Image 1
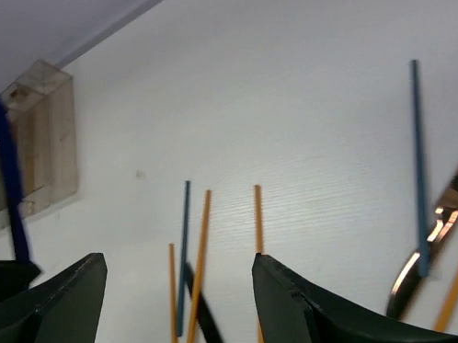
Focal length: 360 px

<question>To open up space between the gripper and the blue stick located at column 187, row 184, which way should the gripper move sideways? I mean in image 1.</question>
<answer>left</answer>
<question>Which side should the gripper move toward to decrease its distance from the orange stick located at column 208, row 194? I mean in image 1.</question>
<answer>right</answer>
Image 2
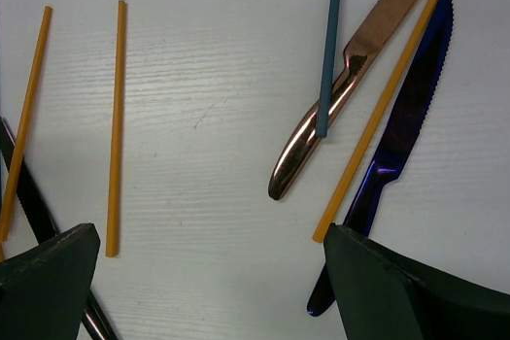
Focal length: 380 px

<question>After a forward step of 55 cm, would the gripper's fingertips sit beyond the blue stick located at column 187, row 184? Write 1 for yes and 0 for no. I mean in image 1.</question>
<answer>1</answer>
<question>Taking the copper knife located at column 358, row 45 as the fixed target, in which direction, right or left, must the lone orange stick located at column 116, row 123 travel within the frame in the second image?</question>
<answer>right</answer>
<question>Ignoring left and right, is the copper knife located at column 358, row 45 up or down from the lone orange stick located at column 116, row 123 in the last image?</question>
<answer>up</answer>
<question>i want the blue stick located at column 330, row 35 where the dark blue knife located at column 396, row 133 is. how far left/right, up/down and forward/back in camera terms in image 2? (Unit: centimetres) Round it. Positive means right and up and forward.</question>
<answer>(4, -6, 0)</answer>
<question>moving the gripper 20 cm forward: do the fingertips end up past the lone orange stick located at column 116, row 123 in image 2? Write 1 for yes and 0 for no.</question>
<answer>1</answer>
